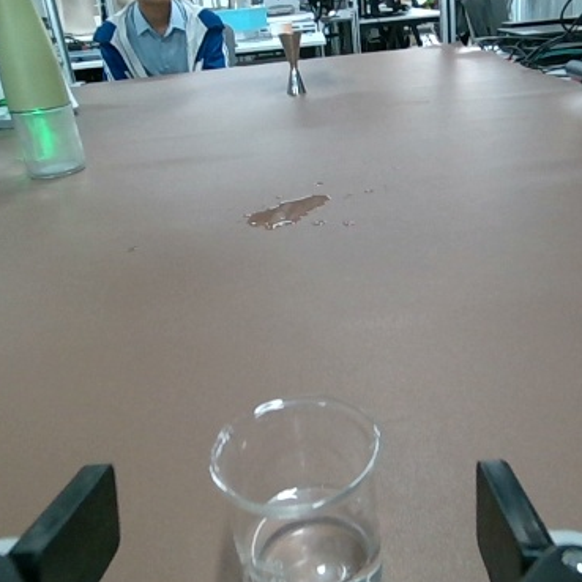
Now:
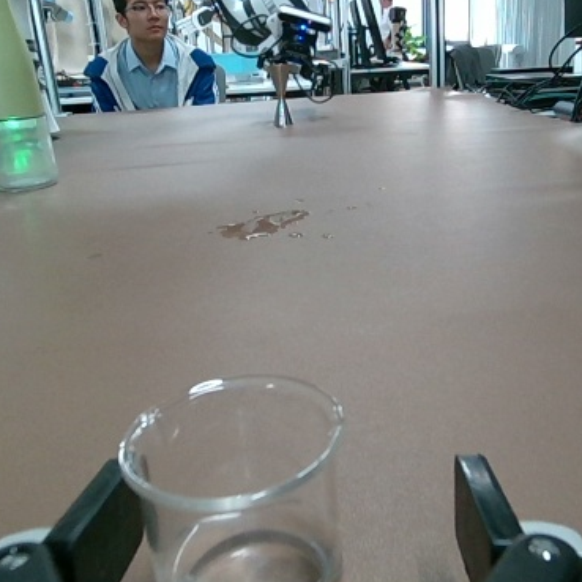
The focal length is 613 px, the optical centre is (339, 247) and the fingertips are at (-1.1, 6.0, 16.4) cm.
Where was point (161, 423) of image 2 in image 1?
[234, 437]
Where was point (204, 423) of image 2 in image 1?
[267, 435]
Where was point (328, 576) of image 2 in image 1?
[370, 550]
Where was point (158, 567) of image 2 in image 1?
[240, 549]
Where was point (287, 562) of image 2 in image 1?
[336, 539]
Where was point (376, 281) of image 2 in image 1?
[395, 272]
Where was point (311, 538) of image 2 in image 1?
[354, 521]
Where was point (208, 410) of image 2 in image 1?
[271, 425]
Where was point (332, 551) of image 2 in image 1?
[372, 531]
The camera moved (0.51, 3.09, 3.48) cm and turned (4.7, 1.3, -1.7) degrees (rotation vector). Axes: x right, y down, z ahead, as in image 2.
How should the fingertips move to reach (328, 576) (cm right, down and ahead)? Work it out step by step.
Match in image 1: (370, 550)
Lens distortion: small
Corrected for the turn = (370, 550) rotated by (-4.7, -1.3, 1.7) degrees = (347, 616)
Shift in y = 616 - 576 = 40 px
Pixels from centre = 616 - 247 = 369 px
Depth = (focal length * move down - pixels from centre * move ahead) / shift = (613 * 3.09 - 369 * 3.48) / 40 = (1894.17 - 1284.12) / 40 = 610.05 / 40 = 15.3 cm
Right of the camera = (x - centre x) * depth / focal length = (328 - 339) * 15.3 / 613 = -0.3 cm
Down from the camera = (y - centre y) * depth / focal length = (576 - 247) * 15.3 / 613 = 8.2 cm
From the fingertips = (right, down, depth) - fingertips = (-0.3, 8.2, 15.3) - (-1.1, 6.0, 16.4) = (0.8, 2.2, -1.1) cm
Would the fingertips close on that exact spot? no
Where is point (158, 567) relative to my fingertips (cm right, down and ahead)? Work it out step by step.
Match in image 1: (240, 549)
Lens distortion: small
Corrected for the turn = (240, 549) rotated by (-4.7, -1.3, 1.7) degrees = (211, 612)
Shift in x = 211 - 158 = 53 px
Pixels from centre = 211 - 339 = -128 px
Depth = (focal length * move right - pixels from centre * move ahead) / shift = (613 * 0.51 - (-128) * 3.48) / 53 = (312.63 - (-445.44)) / 53 = 758.07 / 53 = 14.3 cm
Right of the camera: about -4.3 cm
Down from the camera: about 7.6 cm
From the fingertips = (right, down, depth) - fingertips = (-4.3, 7.6, 14.3) - (-1.1, 6.0, 16.4) = (-3.2, 1.6, -2.1) cm
Would the fingertips close on that exact spot? maybe
